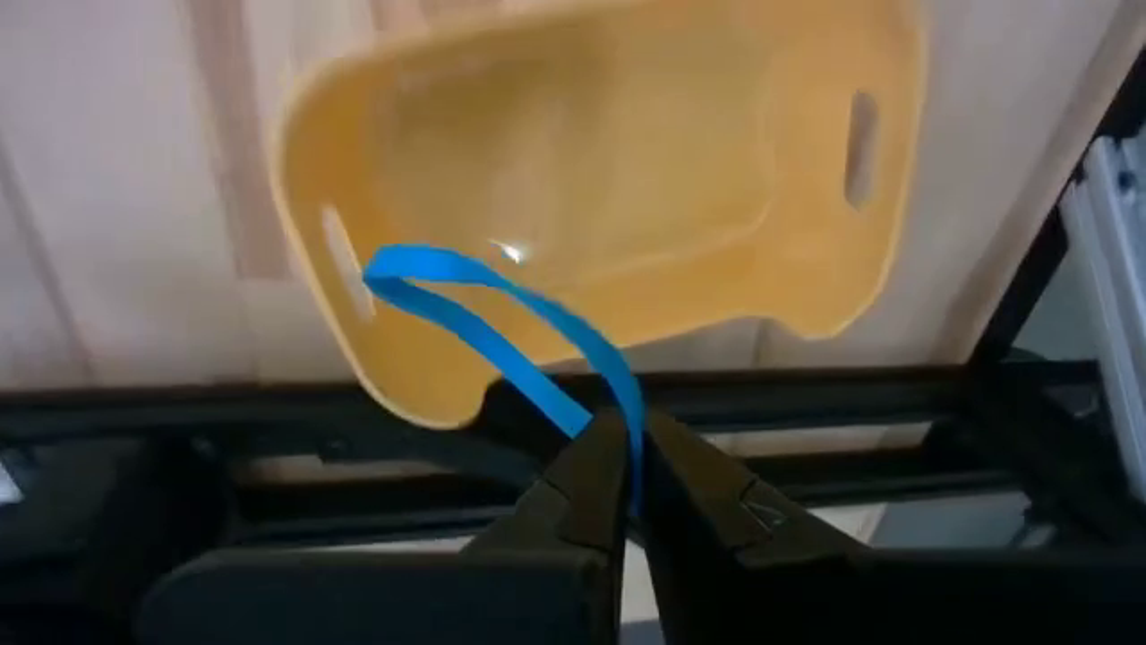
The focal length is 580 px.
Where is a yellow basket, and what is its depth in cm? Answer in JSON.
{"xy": [609, 197], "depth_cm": 20.3}
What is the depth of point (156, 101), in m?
0.165
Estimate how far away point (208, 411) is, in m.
0.207
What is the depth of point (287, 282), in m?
0.201
